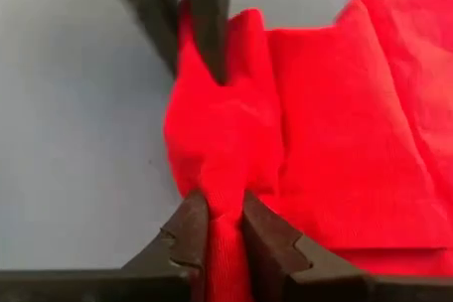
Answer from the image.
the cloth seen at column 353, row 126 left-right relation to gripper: right
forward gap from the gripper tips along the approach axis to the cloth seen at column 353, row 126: 0.02 m
